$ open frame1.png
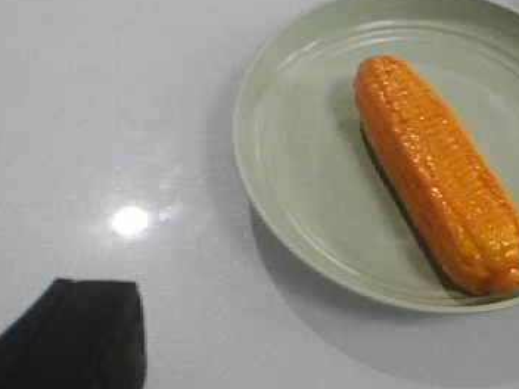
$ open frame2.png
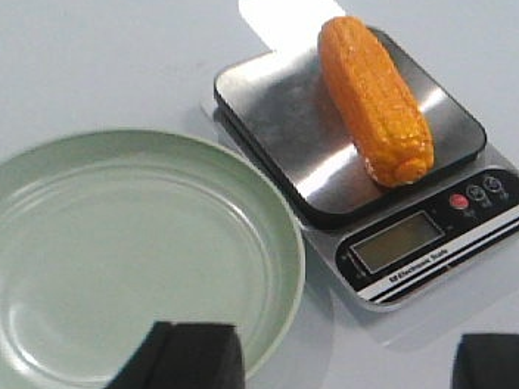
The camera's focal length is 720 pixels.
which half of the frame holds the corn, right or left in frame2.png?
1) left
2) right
2
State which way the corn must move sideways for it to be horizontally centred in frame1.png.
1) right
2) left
2
